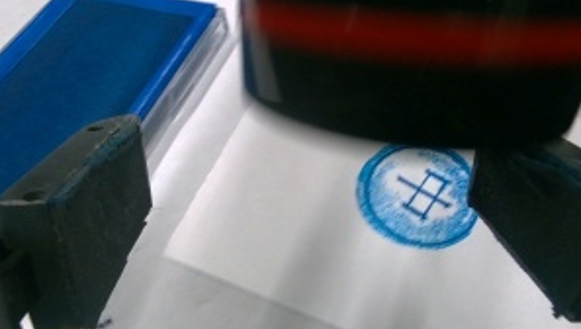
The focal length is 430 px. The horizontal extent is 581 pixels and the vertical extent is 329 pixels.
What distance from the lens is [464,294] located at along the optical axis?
0.13 metres

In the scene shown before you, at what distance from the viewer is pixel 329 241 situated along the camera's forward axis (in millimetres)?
145

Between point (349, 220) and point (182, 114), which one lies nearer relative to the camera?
point (349, 220)

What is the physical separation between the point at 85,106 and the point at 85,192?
0.11m

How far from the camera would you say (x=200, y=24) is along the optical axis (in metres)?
0.19

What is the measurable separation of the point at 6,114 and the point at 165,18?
0.08 metres

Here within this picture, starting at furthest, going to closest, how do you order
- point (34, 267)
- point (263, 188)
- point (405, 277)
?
1. point (263, 188)
2. point (405, 277)
3. point (34, 267)

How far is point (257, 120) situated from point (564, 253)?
0.404ft

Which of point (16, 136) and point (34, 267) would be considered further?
point (16, 136)

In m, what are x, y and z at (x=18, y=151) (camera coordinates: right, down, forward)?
(-0.104, -0.005, 0.161)

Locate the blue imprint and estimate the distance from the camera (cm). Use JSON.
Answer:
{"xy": [417, 196], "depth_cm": 15.1}

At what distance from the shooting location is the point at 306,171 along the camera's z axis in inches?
6.33

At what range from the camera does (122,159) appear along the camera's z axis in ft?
0.29

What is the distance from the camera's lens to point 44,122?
0.17 metres

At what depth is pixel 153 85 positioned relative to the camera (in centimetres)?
17.1

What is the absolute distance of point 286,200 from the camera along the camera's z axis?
15.5cm

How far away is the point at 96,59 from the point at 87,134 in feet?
0.36

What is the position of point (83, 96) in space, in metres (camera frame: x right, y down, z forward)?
(-0.085, -0.028, 0.173)
